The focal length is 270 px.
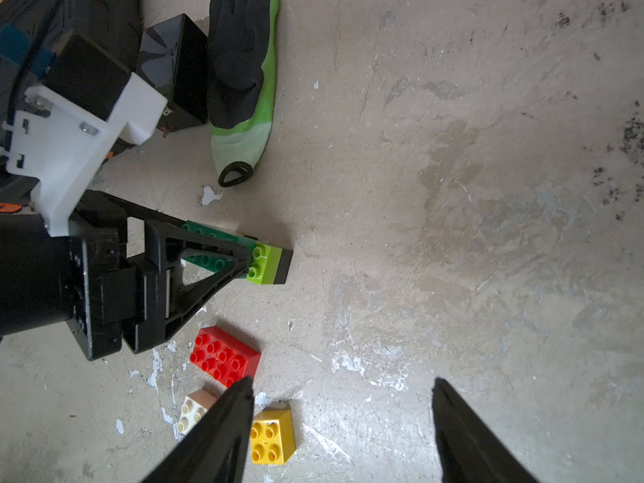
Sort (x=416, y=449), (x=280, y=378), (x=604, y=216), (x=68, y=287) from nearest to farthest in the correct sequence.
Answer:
(x=68, y=287), (x=604, y=216), (x=416, y=449), (x=280, y=378)

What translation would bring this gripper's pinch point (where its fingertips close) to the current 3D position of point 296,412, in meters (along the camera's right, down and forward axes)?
(-0.028, 0.092, 0.150)

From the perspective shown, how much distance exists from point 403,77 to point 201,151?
0.238m

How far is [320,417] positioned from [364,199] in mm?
181

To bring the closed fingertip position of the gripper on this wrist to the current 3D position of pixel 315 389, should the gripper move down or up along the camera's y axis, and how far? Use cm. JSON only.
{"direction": "down", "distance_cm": 7.1}

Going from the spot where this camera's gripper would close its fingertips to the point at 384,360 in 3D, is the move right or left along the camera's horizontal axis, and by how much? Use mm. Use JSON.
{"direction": "right", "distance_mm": 45}

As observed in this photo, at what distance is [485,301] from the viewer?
195 millimetres

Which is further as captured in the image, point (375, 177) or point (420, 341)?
point (375, 177)

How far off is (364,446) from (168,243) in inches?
8.02

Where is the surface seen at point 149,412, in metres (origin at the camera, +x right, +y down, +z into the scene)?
(-0.192, 0.179, 0.317)

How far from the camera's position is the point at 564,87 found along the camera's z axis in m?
0.190

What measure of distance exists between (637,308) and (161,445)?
0.431 m

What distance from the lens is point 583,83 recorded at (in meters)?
0.185

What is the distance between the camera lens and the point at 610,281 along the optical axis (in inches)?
6.57

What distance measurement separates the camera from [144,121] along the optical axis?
0.530ft

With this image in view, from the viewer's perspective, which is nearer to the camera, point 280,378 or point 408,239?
point 408,239

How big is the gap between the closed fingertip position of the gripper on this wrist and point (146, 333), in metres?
0.117

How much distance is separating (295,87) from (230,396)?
282 mm

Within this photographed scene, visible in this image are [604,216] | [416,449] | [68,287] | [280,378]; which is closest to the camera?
[68,287]

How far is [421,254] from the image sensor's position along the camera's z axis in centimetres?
21.7

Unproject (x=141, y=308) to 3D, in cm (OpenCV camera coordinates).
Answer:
(-9.7, 3.3, 15.2)

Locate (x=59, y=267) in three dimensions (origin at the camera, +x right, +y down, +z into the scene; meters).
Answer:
(-0.132, 0.012, 0.145)

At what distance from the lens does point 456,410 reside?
7.6 cm

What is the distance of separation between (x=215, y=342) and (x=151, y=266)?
13.6cm

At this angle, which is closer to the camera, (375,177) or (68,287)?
(68,287)

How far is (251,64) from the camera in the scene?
0.290 m

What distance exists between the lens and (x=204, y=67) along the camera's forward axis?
32.7cm
